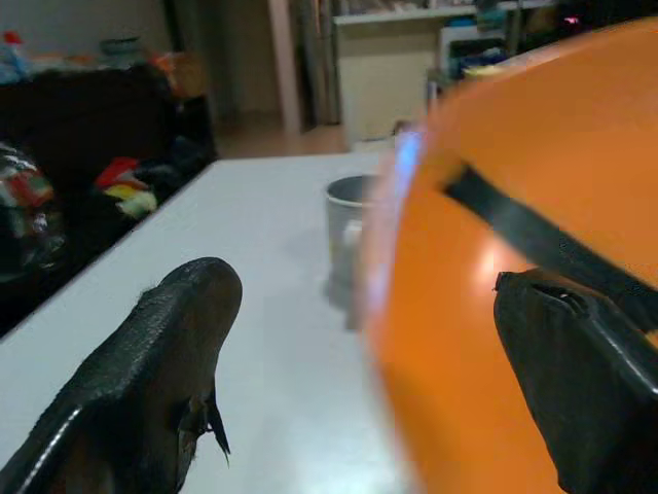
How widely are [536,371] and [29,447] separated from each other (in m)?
0.08

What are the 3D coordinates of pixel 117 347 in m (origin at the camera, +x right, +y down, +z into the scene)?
(-0.032, 0.015, 0.063)

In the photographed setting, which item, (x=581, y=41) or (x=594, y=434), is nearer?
(x=594, y=434)

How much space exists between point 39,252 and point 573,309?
1235 mm

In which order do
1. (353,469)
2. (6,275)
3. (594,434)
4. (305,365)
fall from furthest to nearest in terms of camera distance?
(6,275) → (305,365) → (353,469) → (594,434)

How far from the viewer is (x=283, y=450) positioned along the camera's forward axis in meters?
0.24

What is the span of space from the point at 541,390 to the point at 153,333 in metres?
0.07

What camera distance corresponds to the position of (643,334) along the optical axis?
0.211ft

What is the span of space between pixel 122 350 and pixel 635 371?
0.07 m

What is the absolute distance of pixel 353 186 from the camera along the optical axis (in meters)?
0.40

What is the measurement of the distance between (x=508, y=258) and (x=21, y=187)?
1471 mm

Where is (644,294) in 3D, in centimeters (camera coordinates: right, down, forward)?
(11.2, 1.6, 14.8)

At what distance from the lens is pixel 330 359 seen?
0.30 metres

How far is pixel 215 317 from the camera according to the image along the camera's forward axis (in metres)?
0.09

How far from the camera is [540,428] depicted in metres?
0.08

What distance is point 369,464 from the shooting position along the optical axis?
22.6 cm

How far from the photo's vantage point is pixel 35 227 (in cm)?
116.7

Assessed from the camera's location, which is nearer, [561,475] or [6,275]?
[561,475]

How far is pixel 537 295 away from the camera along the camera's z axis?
0.08m

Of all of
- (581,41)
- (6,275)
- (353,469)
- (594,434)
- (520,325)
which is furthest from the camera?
(6,275)

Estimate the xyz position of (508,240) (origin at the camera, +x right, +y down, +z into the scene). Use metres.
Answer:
(0.070, -0.003, 0.164)

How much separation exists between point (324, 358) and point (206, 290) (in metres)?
0.23
